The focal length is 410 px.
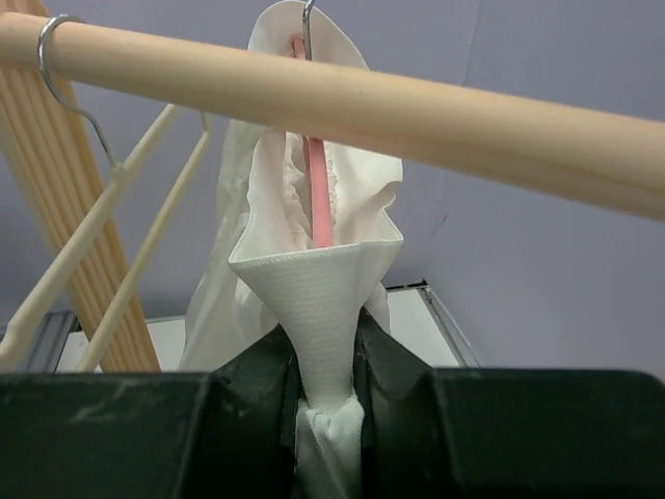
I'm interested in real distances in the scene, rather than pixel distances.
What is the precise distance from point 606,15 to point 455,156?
45.5cm

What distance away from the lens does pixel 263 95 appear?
0.535ft

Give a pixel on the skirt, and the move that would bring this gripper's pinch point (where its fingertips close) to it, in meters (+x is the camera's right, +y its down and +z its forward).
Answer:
(322, 281), offset (0.001, -0.011, -0.049)

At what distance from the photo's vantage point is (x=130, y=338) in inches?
14.41

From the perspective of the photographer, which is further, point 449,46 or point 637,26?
point 449,46

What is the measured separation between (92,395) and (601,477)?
3.8cm

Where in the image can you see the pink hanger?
[317,198]

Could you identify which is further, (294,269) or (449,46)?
(449,46)

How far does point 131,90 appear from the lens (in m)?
0.191

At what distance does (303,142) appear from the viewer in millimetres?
167

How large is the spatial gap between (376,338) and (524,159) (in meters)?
0.077

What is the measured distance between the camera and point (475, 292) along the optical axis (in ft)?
2.494

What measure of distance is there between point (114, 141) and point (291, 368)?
0.653 meters

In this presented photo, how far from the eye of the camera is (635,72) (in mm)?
414

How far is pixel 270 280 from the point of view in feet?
0.324

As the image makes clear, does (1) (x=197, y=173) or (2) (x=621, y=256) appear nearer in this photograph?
(2) (x=621, y=256)

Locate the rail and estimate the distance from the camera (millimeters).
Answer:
(364, 99), 149 millimeters

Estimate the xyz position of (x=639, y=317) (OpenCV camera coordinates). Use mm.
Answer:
(336, 76, 439)

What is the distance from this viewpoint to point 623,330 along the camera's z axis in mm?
461

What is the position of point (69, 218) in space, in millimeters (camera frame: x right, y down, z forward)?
(-179, -20, 277)
